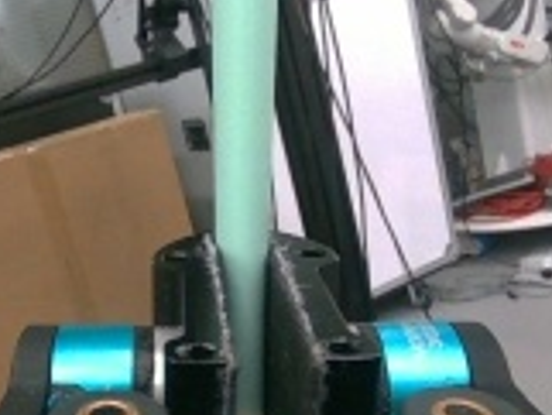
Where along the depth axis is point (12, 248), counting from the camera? 1.93 m
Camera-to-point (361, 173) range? 2.45 m
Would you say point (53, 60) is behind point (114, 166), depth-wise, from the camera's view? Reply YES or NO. YES
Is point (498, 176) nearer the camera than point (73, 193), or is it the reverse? Point (73, 193)
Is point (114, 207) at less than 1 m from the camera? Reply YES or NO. NO
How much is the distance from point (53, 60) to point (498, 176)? 1.83 m
